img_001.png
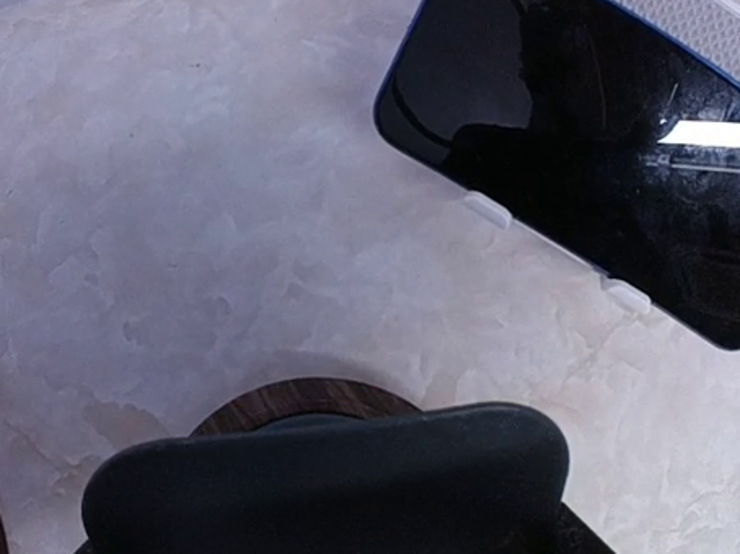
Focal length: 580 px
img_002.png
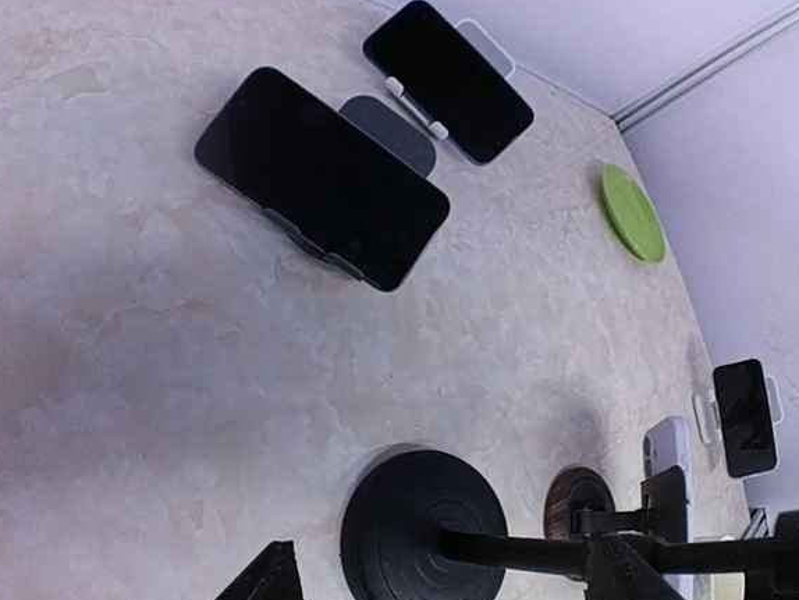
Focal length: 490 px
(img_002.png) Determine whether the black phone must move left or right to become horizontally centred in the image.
right

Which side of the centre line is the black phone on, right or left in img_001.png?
right

